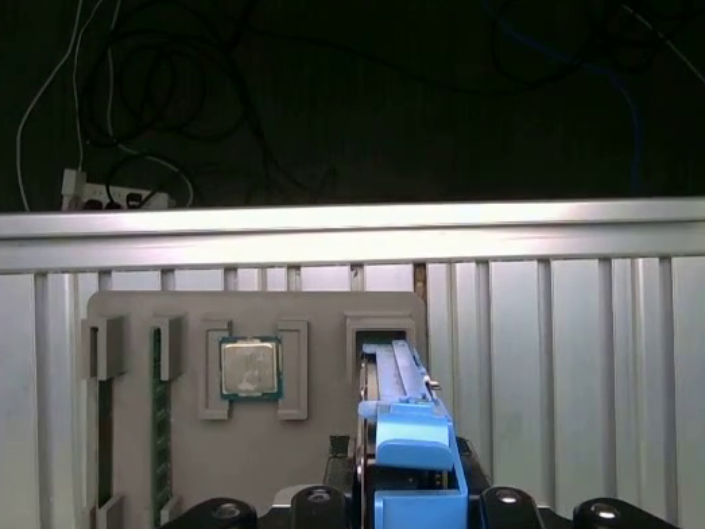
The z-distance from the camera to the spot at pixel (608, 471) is 34.0 cm.
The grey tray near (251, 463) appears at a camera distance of 33.2 cm.
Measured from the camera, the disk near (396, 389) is 17.4 cm away.
